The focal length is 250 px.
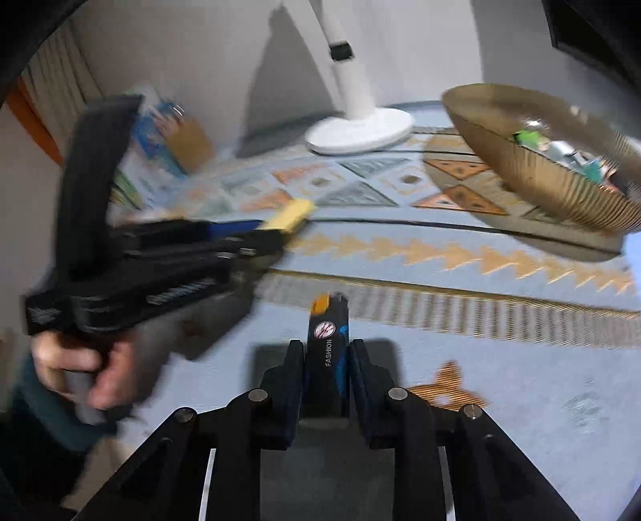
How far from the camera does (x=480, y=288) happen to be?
0.135 metres

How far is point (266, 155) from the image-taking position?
0.393 meters

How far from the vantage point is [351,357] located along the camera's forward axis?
0.109m

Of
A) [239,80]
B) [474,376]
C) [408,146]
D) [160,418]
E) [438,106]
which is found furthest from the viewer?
[239,80]

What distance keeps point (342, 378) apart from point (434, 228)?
0.136 metres

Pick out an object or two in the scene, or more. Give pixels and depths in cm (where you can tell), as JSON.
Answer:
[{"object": "black lighter", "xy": [329, 324], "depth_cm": 12.5}, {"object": "ribbed golden bowl", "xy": [541, 176]}]

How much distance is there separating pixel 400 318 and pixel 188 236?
0.164m

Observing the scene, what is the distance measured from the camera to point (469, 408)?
65mm

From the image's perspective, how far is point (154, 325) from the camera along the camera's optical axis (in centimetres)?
22.1

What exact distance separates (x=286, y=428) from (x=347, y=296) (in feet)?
0.360

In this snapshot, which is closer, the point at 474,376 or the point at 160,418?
the point at 474,376

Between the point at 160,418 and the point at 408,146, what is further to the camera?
the point at 408,146

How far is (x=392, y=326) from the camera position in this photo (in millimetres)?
143

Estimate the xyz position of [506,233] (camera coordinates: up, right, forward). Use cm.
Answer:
(3.8, 14.1, 14.9)

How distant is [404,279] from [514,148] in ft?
0.381

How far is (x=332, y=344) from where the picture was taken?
11.6 cm

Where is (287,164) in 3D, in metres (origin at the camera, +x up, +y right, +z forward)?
(0.175, -0.053, 0.333)

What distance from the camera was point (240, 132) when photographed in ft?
1.580
